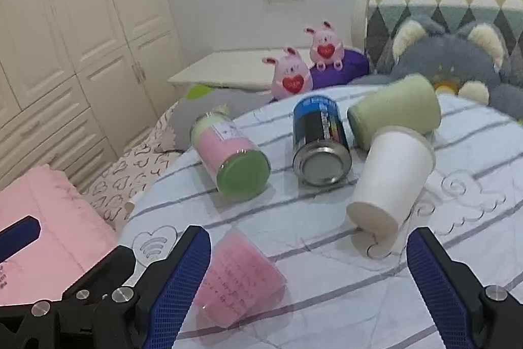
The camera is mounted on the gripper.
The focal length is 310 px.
In this frame rotated by 180 degrees, is the white paper cup @ (401, 158) to the right or left of the pink cup @ (240, 276)? left
Shifting the pink cup @ (240, 276) which way, right or left in the camera view, would widen the horizontal gap between it and the white paper cup @ (401, 158)? left
